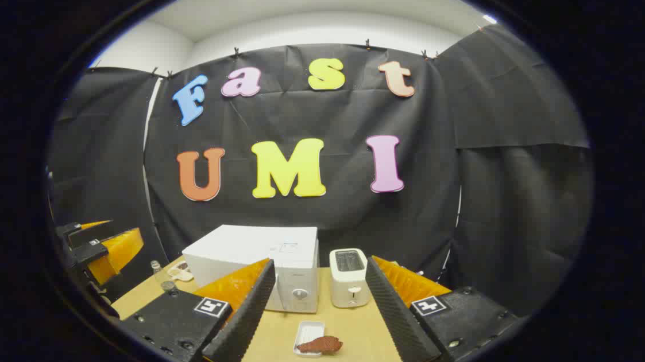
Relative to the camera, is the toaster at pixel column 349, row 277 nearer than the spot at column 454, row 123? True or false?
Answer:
true
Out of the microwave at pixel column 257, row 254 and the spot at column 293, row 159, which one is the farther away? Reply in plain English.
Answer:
Measured from the camera, the farther of the microwave at pixel column 257, row 254 and the spot at column 293, row 159 is the spot at column 293, row 159.
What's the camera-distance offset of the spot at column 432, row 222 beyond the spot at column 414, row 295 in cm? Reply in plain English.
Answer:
The depth of the spot at column 432, row 222 minus the depth of the spot at column 414, row 295 comes out to 76.6 centimeters.
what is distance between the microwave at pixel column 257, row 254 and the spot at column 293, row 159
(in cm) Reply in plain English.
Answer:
As the crow flies, the microwave at pixel column 257, row 254 to the spot at column 293, row 159 is 55.1 centimeters.
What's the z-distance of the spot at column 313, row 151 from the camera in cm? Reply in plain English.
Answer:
The spot at column 313, row 151 is at a depth of 87.2 centimeters.
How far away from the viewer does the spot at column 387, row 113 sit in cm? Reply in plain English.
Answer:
The spot at column 387, row 113 has a depth from the camera of 85.3 centimeters.
